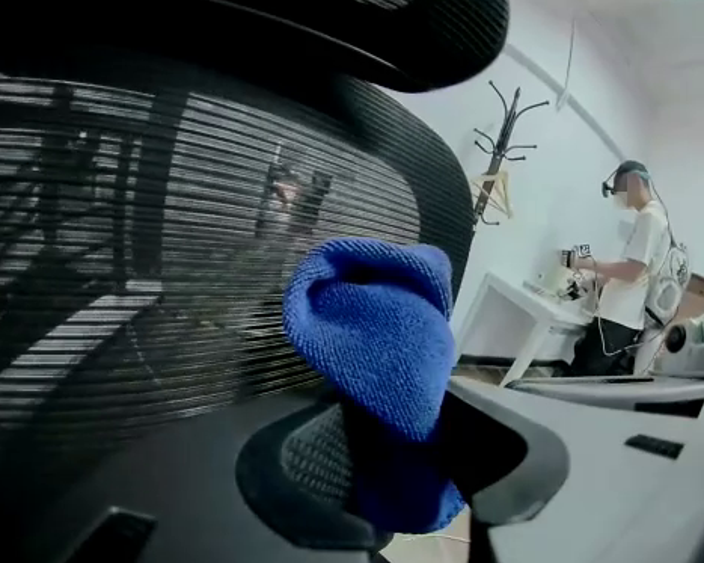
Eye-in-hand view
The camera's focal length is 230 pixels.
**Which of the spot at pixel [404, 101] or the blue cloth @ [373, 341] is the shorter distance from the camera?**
blue cloth @ [373, 341]

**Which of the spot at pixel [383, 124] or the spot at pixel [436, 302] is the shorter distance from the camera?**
spot at pixel [436, 302]

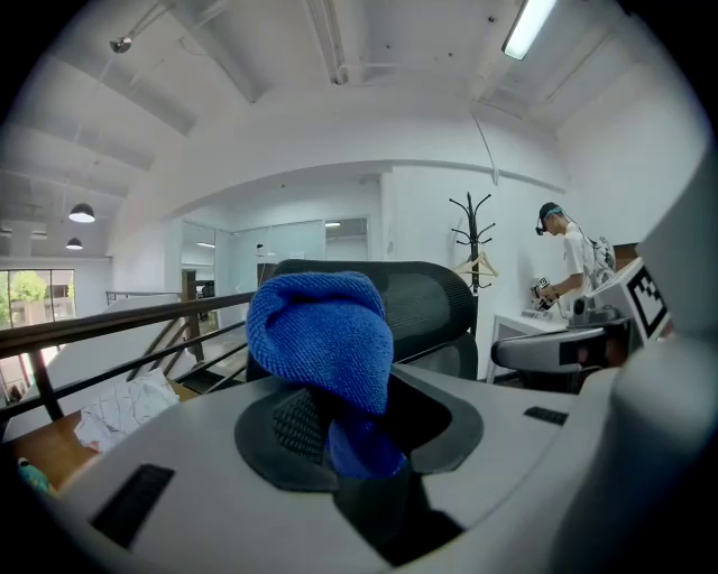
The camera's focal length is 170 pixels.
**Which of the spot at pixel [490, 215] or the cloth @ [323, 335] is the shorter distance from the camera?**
cloth @ [323, 335]

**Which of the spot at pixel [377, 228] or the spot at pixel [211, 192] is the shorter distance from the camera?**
spot at pixel [211, 192]

